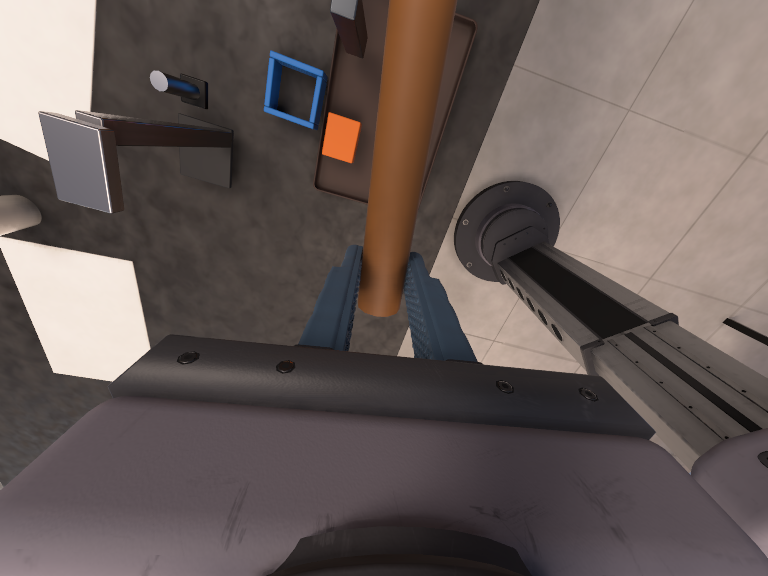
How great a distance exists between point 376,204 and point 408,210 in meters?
0.019

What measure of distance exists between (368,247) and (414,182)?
4.8 cm

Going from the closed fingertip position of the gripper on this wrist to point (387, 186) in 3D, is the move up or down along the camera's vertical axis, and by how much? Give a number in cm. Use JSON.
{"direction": "up", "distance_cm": 3.8}

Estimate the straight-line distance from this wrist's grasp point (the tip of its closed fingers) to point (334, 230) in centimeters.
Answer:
34.7

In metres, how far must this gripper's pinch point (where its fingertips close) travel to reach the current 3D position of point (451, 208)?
0.351

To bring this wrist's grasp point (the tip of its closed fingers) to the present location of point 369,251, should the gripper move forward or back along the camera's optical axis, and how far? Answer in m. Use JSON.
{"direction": "back", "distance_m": 0.032}

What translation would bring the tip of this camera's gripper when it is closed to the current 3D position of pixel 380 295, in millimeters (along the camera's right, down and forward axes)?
(-2, 24, -24)

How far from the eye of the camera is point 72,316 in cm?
61.3

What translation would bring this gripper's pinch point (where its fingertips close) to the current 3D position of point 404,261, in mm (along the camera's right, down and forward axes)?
(14, 1, -29)

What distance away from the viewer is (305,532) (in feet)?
0.134

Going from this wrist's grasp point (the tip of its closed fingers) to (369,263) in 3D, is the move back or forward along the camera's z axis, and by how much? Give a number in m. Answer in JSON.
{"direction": "back", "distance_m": 0.030}

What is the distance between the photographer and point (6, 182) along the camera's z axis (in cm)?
49.0

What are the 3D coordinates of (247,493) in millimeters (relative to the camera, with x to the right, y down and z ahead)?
(-22, 33, 44)

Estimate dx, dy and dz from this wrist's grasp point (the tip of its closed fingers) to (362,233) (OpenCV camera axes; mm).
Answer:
(-41, -87, 323)

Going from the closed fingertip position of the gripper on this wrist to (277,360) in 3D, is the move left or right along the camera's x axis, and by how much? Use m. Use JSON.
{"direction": "left", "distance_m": 0.027}

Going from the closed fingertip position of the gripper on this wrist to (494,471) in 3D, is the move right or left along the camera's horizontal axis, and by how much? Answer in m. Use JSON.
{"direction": "right", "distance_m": 0.022}

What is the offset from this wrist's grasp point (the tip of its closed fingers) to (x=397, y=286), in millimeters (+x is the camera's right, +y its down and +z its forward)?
(10, 18, -22)

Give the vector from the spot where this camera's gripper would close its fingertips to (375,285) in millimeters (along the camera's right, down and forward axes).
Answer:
(-5, 17, -26)

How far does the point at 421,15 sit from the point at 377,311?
154mm

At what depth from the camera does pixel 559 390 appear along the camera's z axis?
76mm
